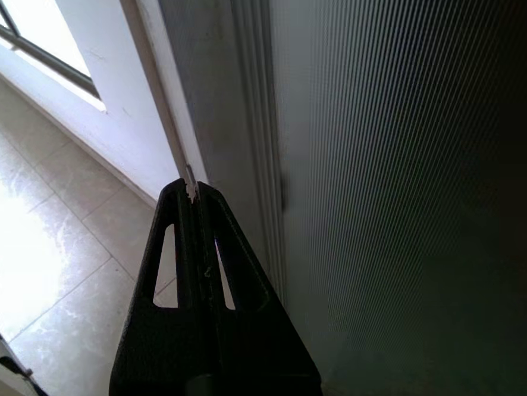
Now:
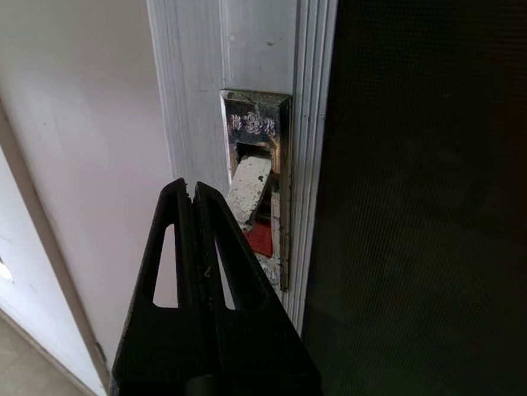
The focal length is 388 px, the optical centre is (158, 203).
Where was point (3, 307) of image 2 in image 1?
[98, 150]
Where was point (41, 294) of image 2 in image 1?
[133, 117]
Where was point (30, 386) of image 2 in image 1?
[124, 217]
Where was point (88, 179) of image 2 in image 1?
out of view
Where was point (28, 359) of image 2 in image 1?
[122, 195]
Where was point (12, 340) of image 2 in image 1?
[107, 180]
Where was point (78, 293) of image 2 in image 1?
[170, 108]
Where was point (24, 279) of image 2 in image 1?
[117, 105]
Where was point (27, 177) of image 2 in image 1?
out of view
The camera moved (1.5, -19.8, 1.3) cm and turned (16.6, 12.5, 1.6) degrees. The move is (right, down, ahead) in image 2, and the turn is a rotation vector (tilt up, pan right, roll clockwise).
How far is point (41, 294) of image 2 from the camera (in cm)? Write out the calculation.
In image 1: (133, 117)
Lens distortion: small
Corrected for the turn = (133, 117) rotated by (-16.6, -12.5, -1.6) degrees = (45, 232)
Shift in y = 232 - 294 = -62 px
Pixels from centre = 232 - 203 = 29 px
Depth = (focal length · move down - pixels from centre · move ahead) / shift = (388 · (-19.8) - 29 · 1.3) / (-62) = (-7682.4 - 37.7) / (-62) = -7720.1 / (-62) = 124.5 cm
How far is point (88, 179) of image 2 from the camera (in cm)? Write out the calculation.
In image 1: out of view, so can't triangulate
Depth ≈ 69.5 cm
